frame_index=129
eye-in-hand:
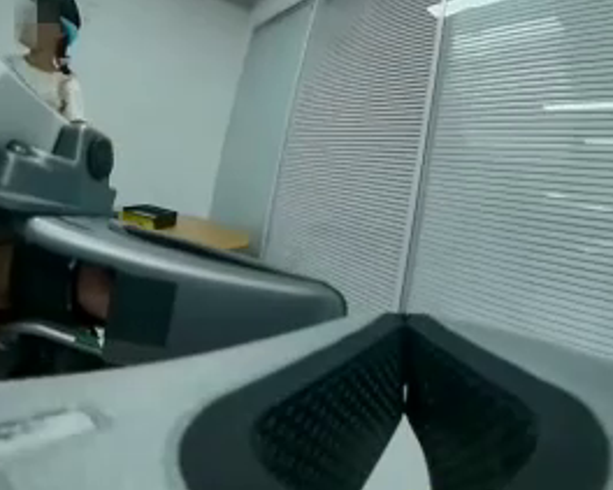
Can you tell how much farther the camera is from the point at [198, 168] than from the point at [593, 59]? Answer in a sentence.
I'd say 233.3 cm.
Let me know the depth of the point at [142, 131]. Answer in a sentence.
The camera is 277.4 cm from the point at [142, 131].
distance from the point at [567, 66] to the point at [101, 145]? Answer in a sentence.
It's about 115.0 cm.
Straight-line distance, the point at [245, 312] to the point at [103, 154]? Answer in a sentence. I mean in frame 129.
My estimate is 9.6 cm.
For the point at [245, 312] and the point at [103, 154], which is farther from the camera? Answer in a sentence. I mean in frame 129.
It's the point at [103, 154].
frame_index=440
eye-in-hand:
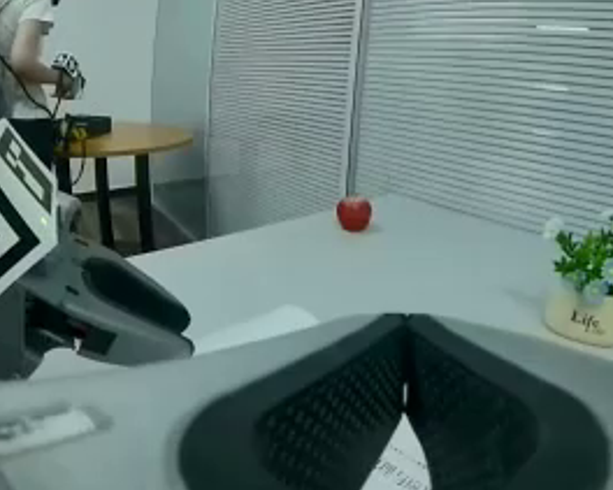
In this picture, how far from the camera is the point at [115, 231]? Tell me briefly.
245.6 cm from the camera.
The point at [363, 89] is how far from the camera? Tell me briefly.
Around 109.9 cm.
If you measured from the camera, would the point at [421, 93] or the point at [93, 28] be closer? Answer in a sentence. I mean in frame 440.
The point at [421, 93] is the nearer one.
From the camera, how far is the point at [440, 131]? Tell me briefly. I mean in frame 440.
Close to 92.5 cm.
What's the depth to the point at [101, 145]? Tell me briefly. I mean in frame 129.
Roughly 14.5 cm.
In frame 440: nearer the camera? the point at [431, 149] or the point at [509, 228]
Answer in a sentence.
The point at [509, 228] is in front.
